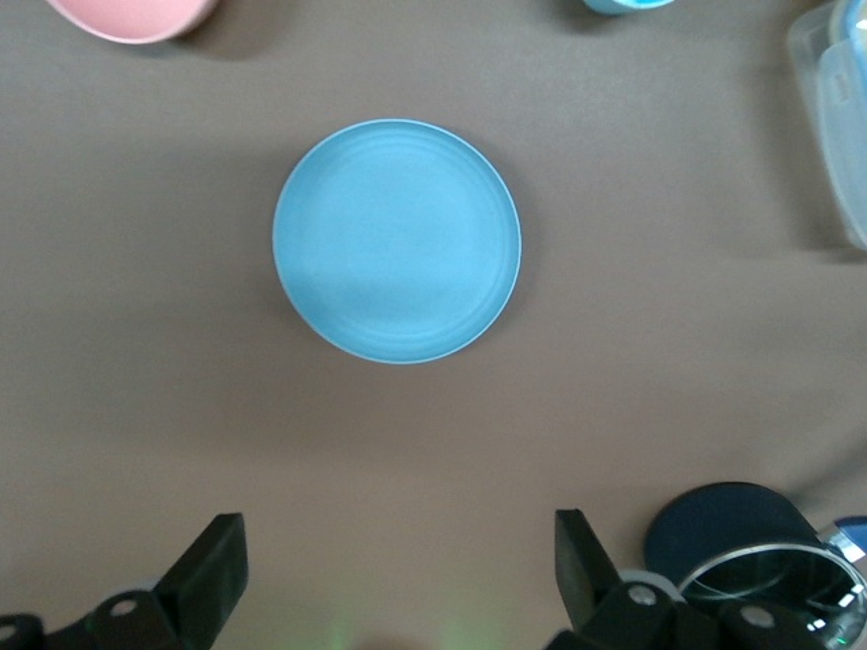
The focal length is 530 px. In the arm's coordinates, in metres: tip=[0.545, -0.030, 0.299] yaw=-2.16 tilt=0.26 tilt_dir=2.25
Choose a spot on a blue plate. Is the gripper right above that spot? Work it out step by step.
Blue plate: pixel (396, 243)
Going straight down, the gripper lands at: (449, 269)
Error right in the picture ~ -0.044 m
Error up in the picture ~ 0.022 m
Picture right, in the arm's axes = (cos(yaw), sin(yaw)) = (cos(-2.16), sin(-2.16)) = (-0.556, -0.831)
Picture up, in the arm's axes = (-sin(yaw), cos(yaw)) = (0.831, -0.556)
Move = error right * picture right + error up * picture up = -0.044 * (-0.556, -0.831) + 0.022 * (0.831, -0.556) = (0.043, 0.024) m
New position = tip + move = (0.545, -0.030) + (0.043, 0.024) = (0.588, -0.006) m
Distance to move = sqrt(0.043**2 + 0.024**2) = 0.049 m
Lined up (within 0.02 m)? 0.049 >= 0.02, so no
